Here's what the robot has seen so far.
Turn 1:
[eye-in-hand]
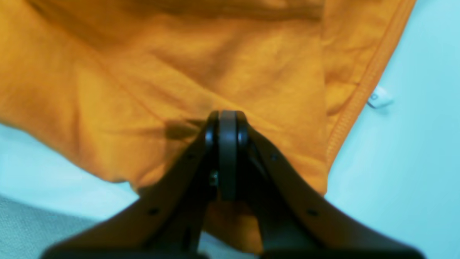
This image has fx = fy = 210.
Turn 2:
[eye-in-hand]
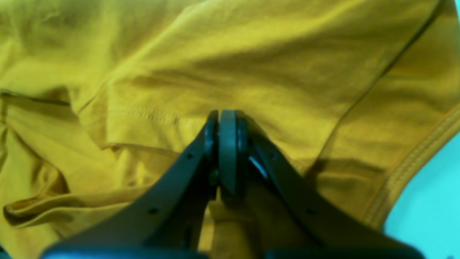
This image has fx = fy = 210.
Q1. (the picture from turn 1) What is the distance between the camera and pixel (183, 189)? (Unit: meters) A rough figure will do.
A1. Approx. 0.07 m.

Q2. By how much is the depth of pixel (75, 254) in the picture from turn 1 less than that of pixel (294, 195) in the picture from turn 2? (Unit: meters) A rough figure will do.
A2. 0.03 m.

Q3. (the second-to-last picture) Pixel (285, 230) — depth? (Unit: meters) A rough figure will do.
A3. Approx. 0.06 m.

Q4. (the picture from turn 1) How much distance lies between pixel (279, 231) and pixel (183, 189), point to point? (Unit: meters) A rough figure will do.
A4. Approx. 0.03 m.

